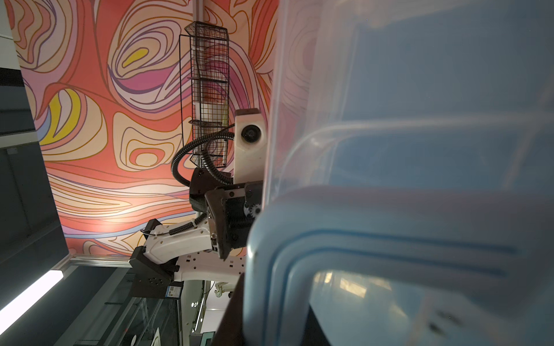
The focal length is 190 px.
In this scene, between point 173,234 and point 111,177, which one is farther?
point 111,177

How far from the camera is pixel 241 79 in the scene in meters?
0.686

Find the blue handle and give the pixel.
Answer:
(390,239)

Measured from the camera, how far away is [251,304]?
0.207ft

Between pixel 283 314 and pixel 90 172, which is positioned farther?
pixel 90 172

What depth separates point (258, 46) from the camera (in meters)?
0.656

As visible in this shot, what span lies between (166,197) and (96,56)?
0.501 meters

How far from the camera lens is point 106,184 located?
0.759 metres

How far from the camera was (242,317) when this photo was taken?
6.3cm

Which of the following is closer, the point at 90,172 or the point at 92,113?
the point at 92,113

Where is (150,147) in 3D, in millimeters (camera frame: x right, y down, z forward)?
(-432, -86, 727)

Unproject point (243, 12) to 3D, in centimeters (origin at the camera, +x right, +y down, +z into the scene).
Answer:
(-7.3, -48.4, 62.6)

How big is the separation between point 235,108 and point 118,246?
2.474 feet

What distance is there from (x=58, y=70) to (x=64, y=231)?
59.8 centimetres

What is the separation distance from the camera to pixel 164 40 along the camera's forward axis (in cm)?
62.8

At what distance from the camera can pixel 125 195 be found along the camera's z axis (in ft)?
2.548

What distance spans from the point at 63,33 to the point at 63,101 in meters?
0.200

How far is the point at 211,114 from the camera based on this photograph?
0.663 m
